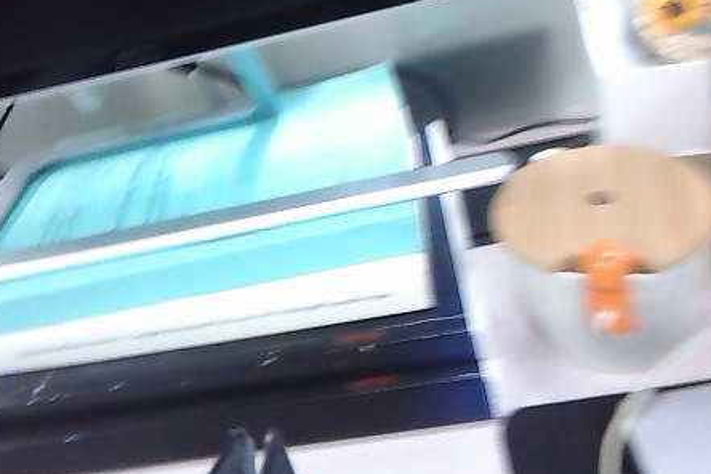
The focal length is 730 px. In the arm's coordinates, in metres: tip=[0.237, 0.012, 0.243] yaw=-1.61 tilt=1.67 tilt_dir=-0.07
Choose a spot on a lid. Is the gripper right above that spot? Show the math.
Lid: at (644, 200)
Spot straight below the gripper: below the picture
Error right in the picture ≈ 0.127 m
Error up in the picture ≈ 0.245 m
Picture right, in the arm's axes = (cos(yaw), sin(yaw)) = (cos(-1.61), sin(-1.61)) = (-0.039, -0.999)
Picture up, in the arm's axes = (-sin(yaw), cos(yaw)) = (0.999, -0.039)
Move = error right × picture right + error up × picture up = 0.127 × (-0.039, -0.999) + 0.245 × (0.999, -0.039) = (0.240, -0.136) m
New position = tip + move = (0.237, 0.012) + (0.240, -0.136) = (0.477, -0.124) m
Distance to move = √(0.240² + (-0.136)²) = 0.276 m
Lined up (within 0.02 m)? 0.276 ≥ 0.02, so no
